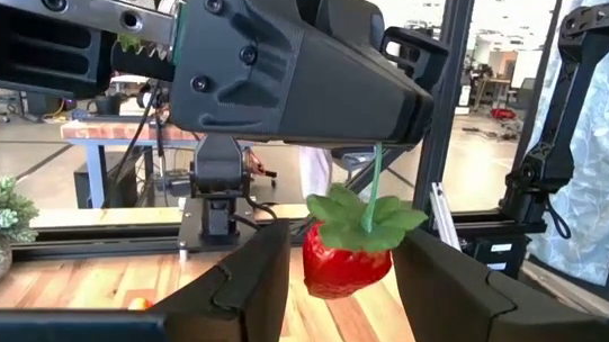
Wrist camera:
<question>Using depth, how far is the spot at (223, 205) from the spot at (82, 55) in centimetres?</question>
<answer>47.6 centimeters</answer>
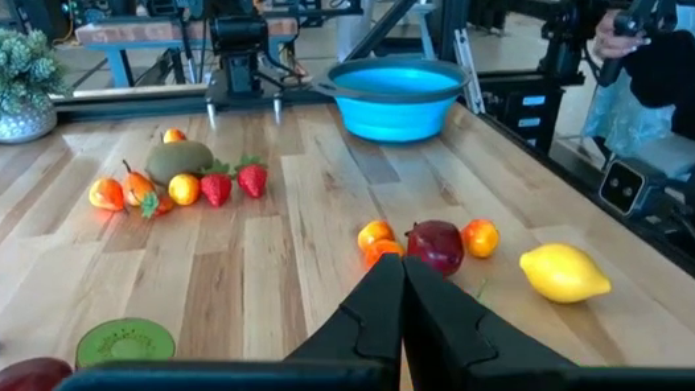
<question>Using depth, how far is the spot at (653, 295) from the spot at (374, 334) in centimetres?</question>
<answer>35.7 centimeters</answer>
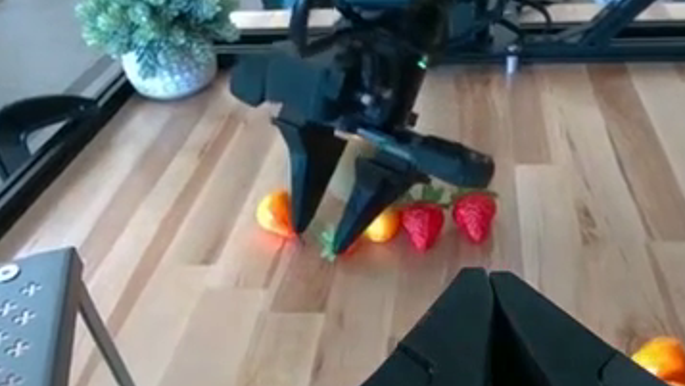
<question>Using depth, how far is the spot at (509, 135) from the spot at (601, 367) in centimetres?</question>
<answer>53.4 centimeters</answer>
